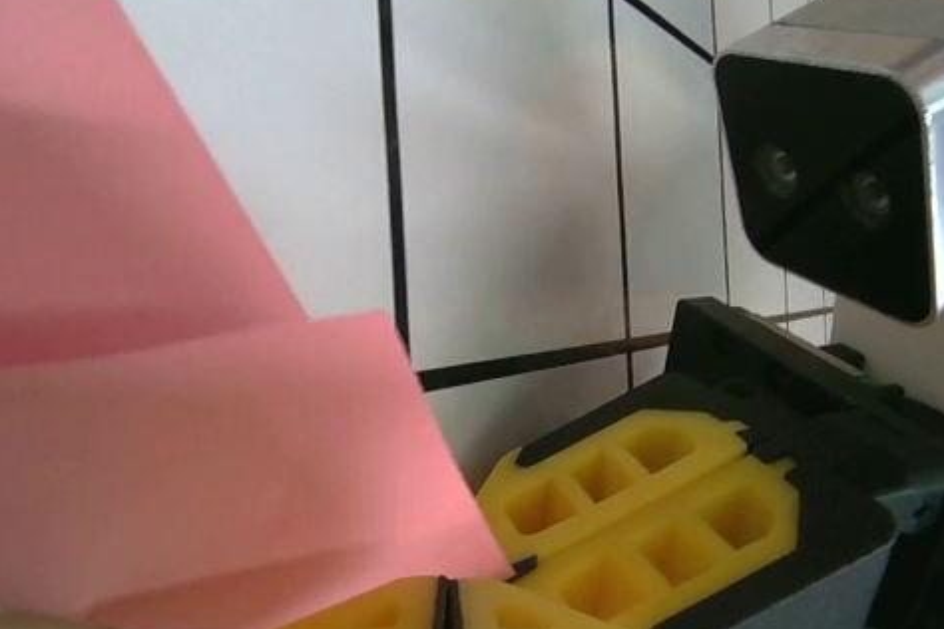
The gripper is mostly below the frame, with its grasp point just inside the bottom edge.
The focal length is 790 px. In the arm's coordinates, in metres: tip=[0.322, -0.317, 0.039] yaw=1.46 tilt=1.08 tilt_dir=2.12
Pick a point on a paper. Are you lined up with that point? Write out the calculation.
Paper: at (106, 345)
Going straight down, the gripper lands at: (313, 590)
Offset right in the image ≈ -0.029 m
Offset up in the image ≈ 0.031 m
Image right, in the arm's axes = (cos(yaw), sin(yaw)) = (cos(1.46), sin(1.46)) = (0.111, 0.994)
Image up, in the arm's axes = (-sin(yaw), cos(yaw)) = (-0.994, 0.111)
Move = offset right * image right + offset up * image up = -0.029 * (0.111, 0.994) + 0.031 * (-0.994, 0.111) = (-0.034, -0.025) m
New position = tip + move = (0.322, -0.317) + (-0.034, -0.025) = (0.288, -0.342) m
Length of the move = sqrt((-0.034)^2 + (-0.025)^2) = 0.042 m
Lined up (within 0.02 m)? 0.042 >= 0.02, so no
